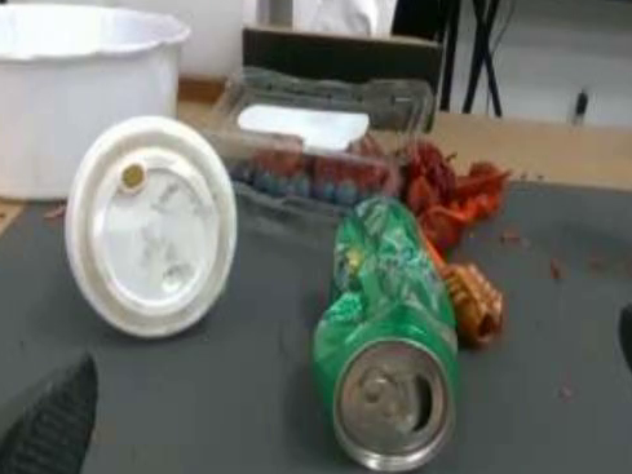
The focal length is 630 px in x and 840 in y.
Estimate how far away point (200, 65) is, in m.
0.79
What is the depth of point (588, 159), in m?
0.71
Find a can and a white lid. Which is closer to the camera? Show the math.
Can: pixel (387, 339), depth ≈ 26.3 cm
White lid: pixel (149, 213), depth ≈ 33.2 cm
Depths: 26.3 < 33.2
Answer: can
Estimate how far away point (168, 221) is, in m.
0.34
